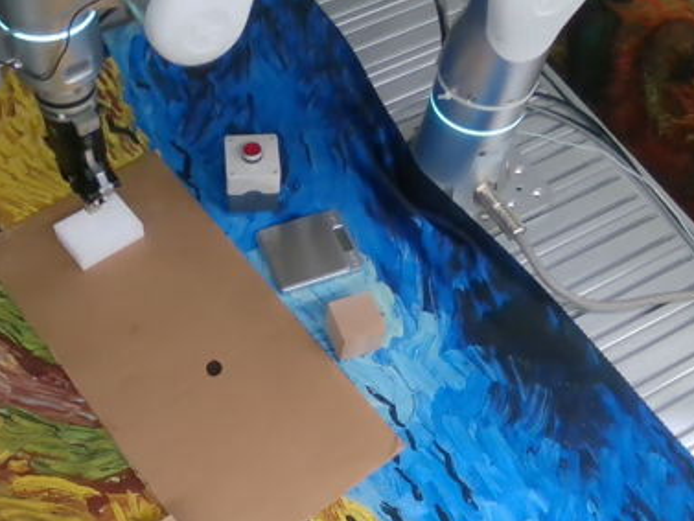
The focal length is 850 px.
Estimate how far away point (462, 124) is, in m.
1.08
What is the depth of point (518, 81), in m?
1.01
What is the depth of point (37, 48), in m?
0.85
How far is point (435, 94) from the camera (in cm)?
109.5
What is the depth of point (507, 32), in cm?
93.1
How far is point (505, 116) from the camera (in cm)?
106.1
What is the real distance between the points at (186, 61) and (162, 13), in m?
0.06
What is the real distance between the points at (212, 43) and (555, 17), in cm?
40.1
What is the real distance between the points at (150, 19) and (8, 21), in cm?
16.3
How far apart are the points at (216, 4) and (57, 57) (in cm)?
19.7
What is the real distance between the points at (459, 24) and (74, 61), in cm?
45.3
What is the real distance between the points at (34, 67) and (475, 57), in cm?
50.0
